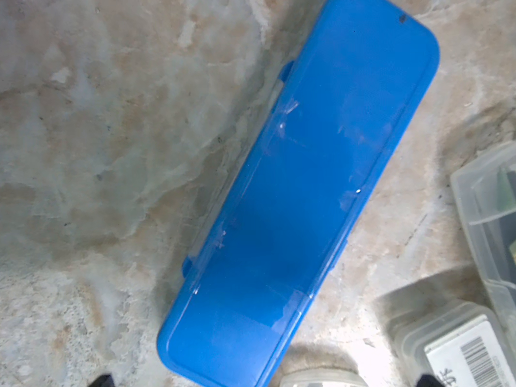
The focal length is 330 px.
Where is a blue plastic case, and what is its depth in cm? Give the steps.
Location: (299, 191)
Endpoints: (195, 383), (393, 4)
Size in pixels = sqrt((393 - 195)^2 + (383 - 4)^2) = 428 px
Real size ≈ 16.8 cm
Depth = focal length * real size / size in pixels = 330 * 16.8 / 428 = 13.0 cm
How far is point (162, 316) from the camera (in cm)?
14.9
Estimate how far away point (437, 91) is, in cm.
14.4
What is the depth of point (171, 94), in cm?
13.9
